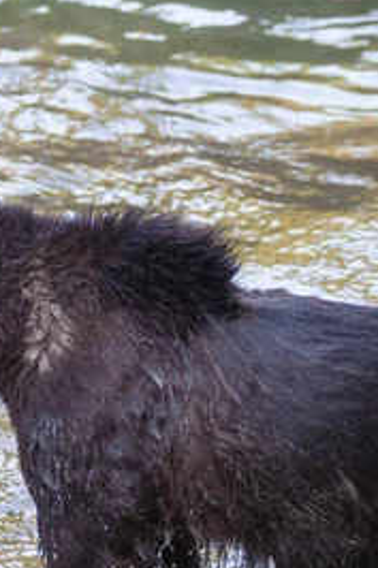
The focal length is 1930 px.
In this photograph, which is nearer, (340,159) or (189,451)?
(189,451)

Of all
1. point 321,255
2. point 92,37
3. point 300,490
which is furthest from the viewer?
point 92,37

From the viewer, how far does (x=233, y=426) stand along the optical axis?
5964mm

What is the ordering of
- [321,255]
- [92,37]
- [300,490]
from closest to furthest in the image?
[300,490] < [321,255] < [92,37]

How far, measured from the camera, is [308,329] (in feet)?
19.8

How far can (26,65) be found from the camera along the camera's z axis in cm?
1151

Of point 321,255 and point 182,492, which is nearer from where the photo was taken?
point 182,492

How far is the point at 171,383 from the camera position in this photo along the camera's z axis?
19.9ft

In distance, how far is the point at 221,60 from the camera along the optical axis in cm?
1169

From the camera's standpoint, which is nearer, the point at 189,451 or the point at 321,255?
the point at 189,451

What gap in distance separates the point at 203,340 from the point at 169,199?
13.0ft

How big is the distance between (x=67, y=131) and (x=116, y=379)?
4.93 meters

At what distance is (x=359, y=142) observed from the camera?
35.1 ft

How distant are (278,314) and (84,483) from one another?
82 centimetres

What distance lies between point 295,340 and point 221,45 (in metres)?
6.08

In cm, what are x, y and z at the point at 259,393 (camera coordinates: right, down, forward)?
(22, 34, 596)

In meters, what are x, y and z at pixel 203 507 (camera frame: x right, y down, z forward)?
(0.05, 0.70, 6.02)

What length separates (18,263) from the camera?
6388 mm

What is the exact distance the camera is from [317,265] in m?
9.37

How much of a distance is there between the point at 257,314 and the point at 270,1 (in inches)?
262

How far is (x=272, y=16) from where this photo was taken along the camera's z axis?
1229cm

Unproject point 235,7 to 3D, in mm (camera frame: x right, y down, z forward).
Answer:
(302, -1779, 12421)

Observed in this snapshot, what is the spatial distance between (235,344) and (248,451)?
1.17 ft
